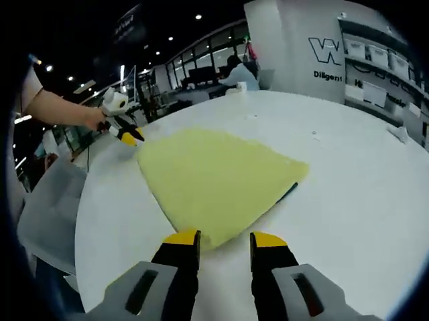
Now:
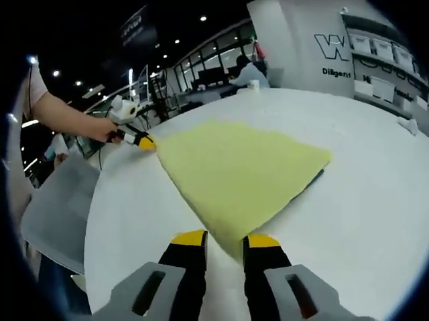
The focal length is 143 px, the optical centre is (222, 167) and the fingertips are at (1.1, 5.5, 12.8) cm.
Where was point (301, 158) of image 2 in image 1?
[274, 171]
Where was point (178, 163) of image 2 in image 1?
[157, 171]
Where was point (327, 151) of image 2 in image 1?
[304, 164]
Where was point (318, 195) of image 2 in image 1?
[287, 209]
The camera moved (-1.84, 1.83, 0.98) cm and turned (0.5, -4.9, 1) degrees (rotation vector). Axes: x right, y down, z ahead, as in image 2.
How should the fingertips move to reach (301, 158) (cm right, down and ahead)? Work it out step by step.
Match in image 1: (274, 171)
Lens distortion: too large to triangulate
Depth by eye ≈ 18.9 cm
Right of the camera ≈ 11.9 cm
Down from the camera ≈ -1.3 cm
From the fingertips = (right, down, depth) - fingertips = (11.9, -1.3, 18.9) - (1.1, 5.5, 12.8) = (10.8, -6.8, 6.1) cm
Between the fingers? no
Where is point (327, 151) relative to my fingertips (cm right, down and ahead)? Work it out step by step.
Match in image 1: (304, 164)
Lens distortion: too large to triangulate
Depth by eye ≈ 19.6 cm
Right of the camera ≈ 18.1 cm
Down from the camera ≈ -2.8 cm
From the fingertips = (right, down, depth) - fingertips = (18.1, -2.8, 19.6) - (1.1, 5.5, 12.8) = (17.0, -8.3, 6.8) cm
Between the fingers? no
